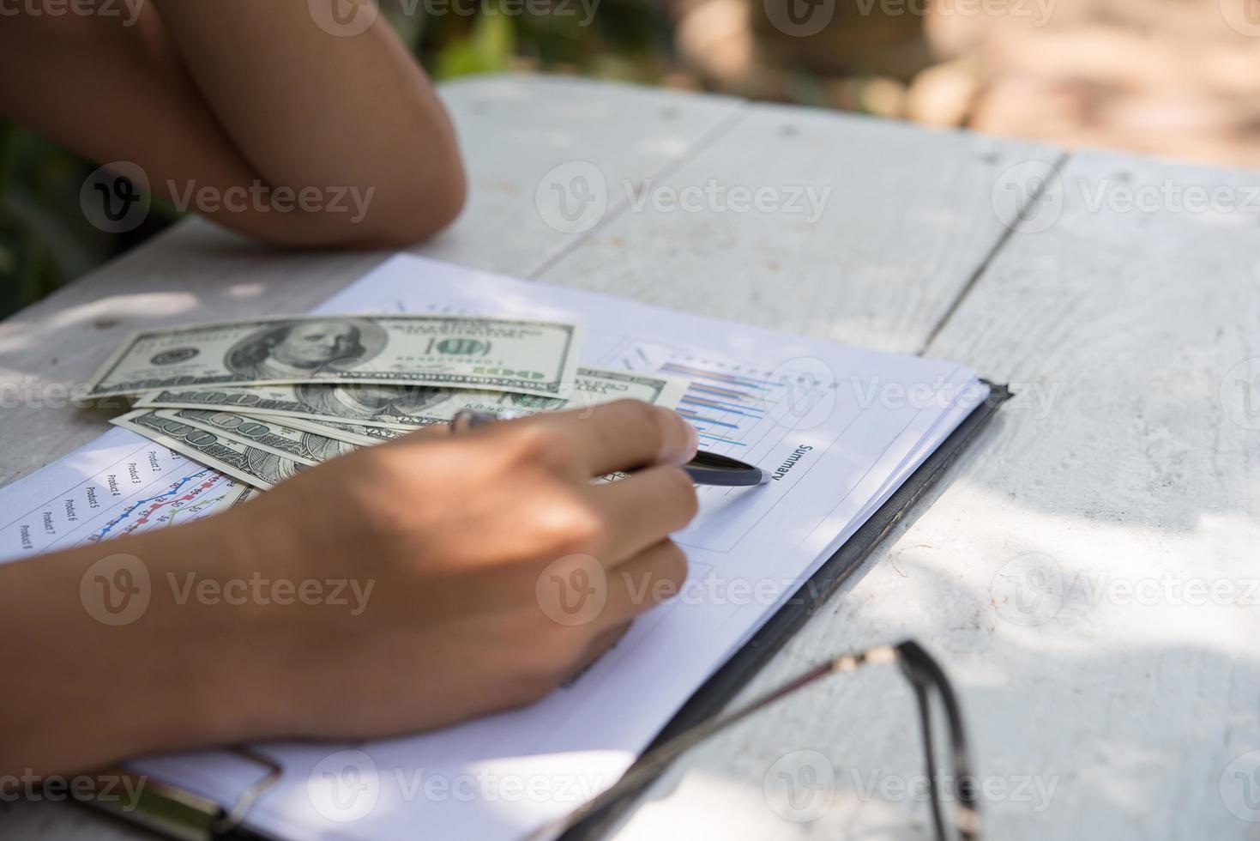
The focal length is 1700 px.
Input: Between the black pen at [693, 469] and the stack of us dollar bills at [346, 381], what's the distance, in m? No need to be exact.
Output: Approx. 0.14 metres.
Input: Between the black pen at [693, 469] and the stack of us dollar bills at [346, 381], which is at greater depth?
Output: The stack of us dollar bills.
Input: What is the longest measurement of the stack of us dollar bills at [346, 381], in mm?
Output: Approx. 196 millimetres.
